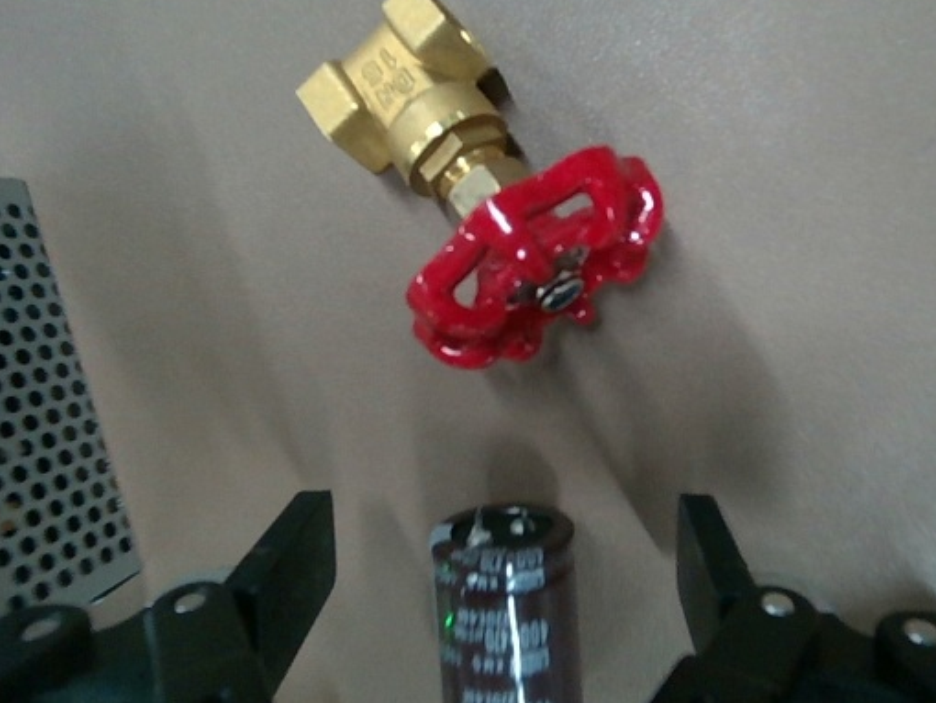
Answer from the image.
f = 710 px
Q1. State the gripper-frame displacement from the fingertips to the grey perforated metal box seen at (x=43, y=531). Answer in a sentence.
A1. That's 0.106 m left, 0.003 m up and 0.002 m back.

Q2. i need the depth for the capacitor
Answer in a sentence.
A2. The capacitor sits about 0.136 m away.

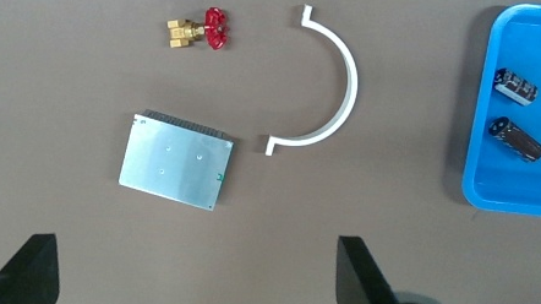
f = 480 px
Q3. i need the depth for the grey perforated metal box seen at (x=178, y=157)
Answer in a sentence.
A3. The grey perforated metal box sits about 0.608 m away.

